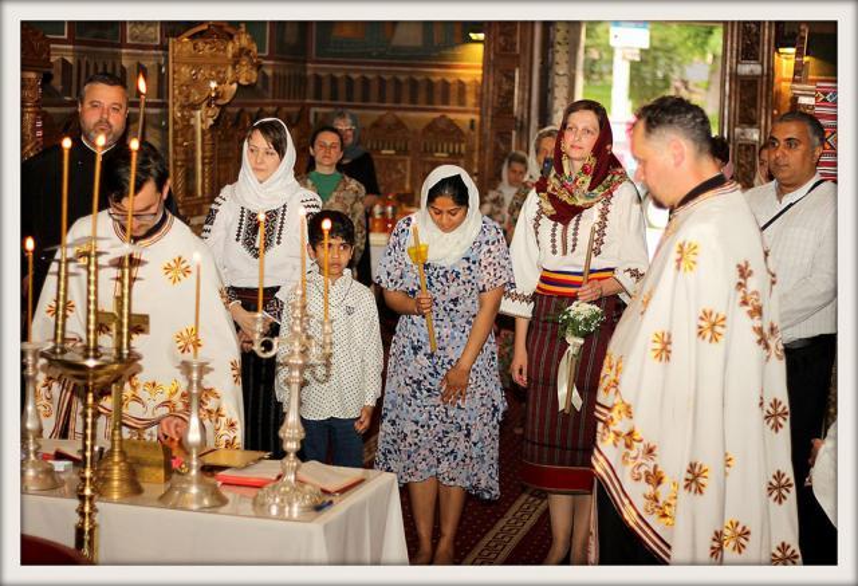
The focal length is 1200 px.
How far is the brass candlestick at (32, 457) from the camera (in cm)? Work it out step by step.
Edge pixels: (39, 345), (39, 492)
Physical size ≈ 38.8 cm
Apparent size = 492 - 345 = 147 px
Depth = focal length · physical size / apparent size = 1200 · 38.8 / 147 = 316.7 cm
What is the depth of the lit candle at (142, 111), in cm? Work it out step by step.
Edge pixels: (142, 70), (141, 141)
Physical size ≈ 20.6 cm
Apparent size = √((142 - 141)² + (141 - 70)²) = 71 px
Depth = focal length · physical size / apparent size = 1200 · 20.6 / 71 = 348.2 cm
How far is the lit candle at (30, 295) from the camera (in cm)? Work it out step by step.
Edge pixels: (28, 235), (28, 341)
Physical size ≈ 29.6 cm
Apparent size = 341 - 235 = 106 px
Depth = focal length · physical size / apparent size = 1200 · 29.6 / 106 = 335.1 cm
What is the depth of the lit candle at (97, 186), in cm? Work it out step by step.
Edge pixels: (100, 133), (95, 237)
Physical size ≈ 24.6 cm
Apparent size = √((100 - 95)² + (237 - 133)²) = 104 px
Depth = focal length · physical size / apparent size = 1200 · 24.6 / 104 = 283.8 cm
